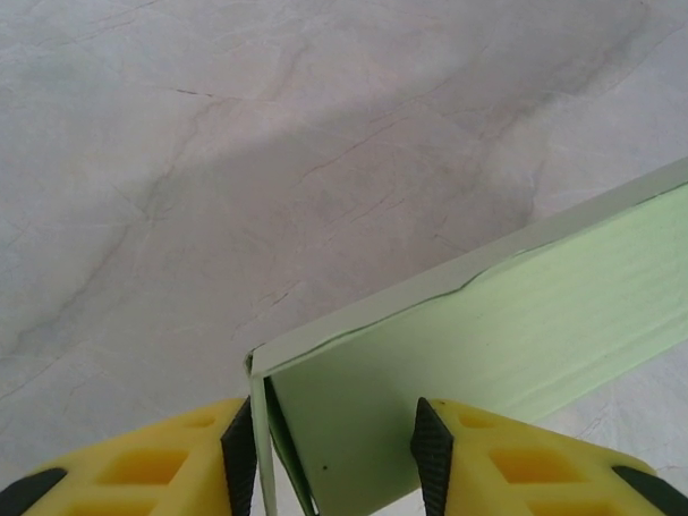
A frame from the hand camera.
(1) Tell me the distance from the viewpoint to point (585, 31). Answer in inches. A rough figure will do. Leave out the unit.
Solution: 10
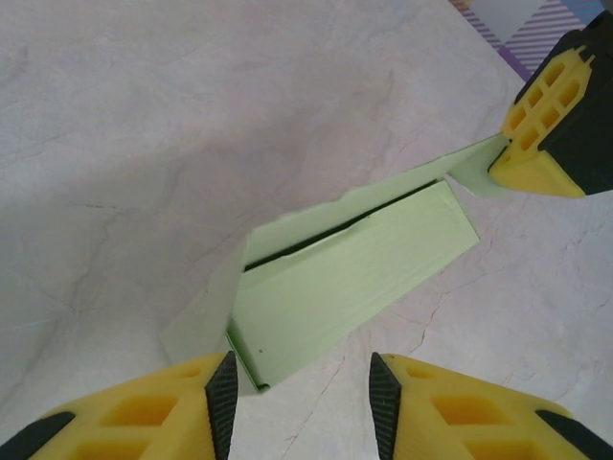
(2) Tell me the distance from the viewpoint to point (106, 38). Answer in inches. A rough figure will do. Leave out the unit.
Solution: 12
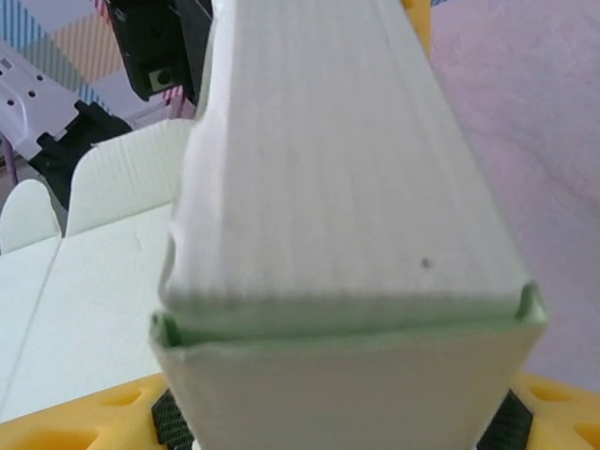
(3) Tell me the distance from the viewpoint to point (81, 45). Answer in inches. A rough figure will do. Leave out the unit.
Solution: 29
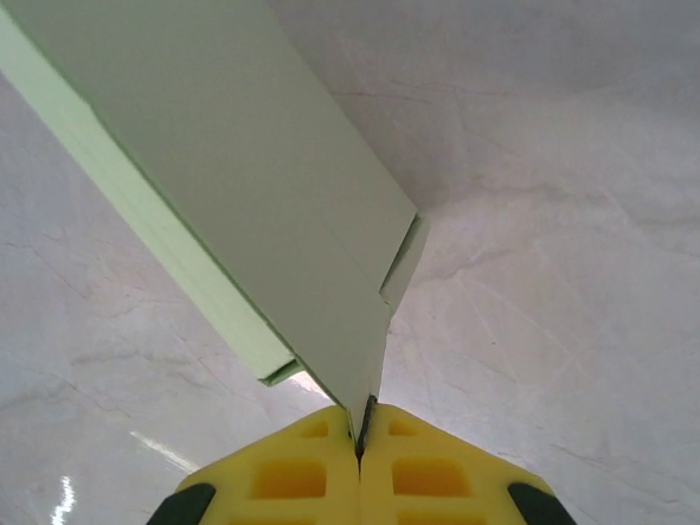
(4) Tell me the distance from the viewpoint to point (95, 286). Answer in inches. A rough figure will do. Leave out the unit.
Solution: 12
